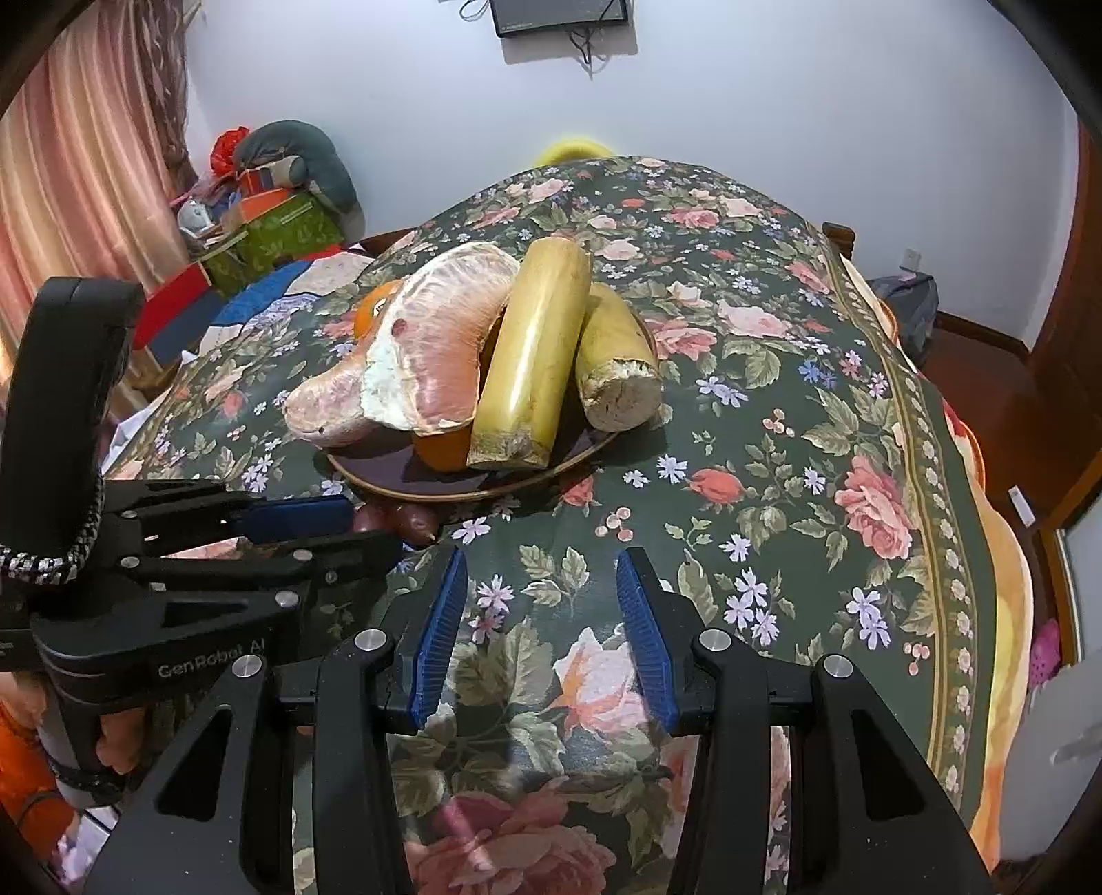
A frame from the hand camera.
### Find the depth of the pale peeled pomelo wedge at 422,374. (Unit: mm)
170

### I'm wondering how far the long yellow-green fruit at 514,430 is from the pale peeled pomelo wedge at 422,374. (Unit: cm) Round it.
5

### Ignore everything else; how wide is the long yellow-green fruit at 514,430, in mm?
32

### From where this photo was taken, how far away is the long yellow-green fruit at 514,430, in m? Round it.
0.15

